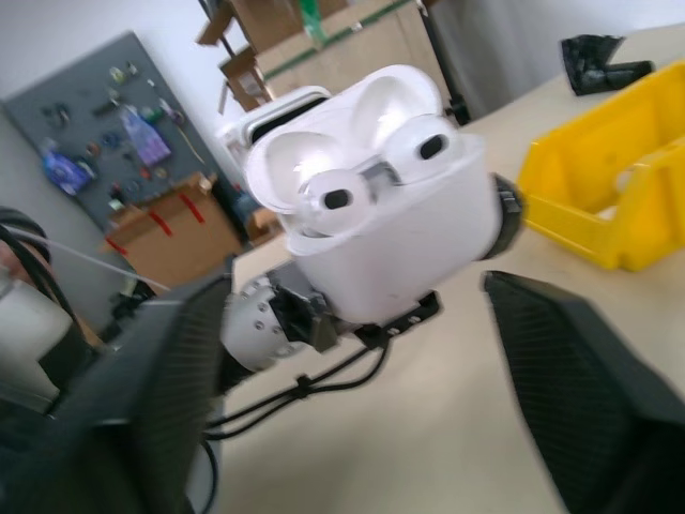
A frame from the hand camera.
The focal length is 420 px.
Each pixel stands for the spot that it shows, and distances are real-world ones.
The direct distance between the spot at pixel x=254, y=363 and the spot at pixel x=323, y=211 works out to 186 mm.
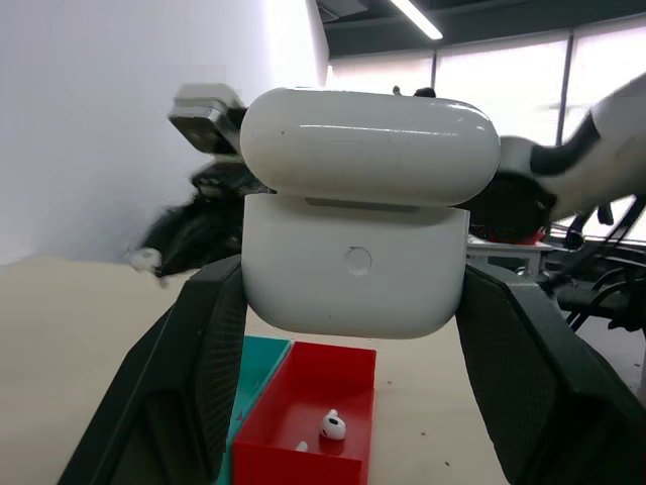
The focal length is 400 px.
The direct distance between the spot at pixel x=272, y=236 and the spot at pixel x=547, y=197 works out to 285 mm.
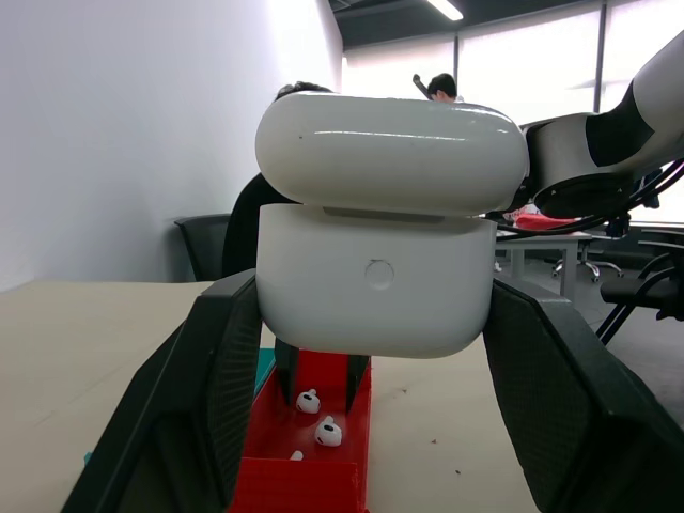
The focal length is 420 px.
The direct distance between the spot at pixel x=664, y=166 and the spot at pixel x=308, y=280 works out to 354 mm.
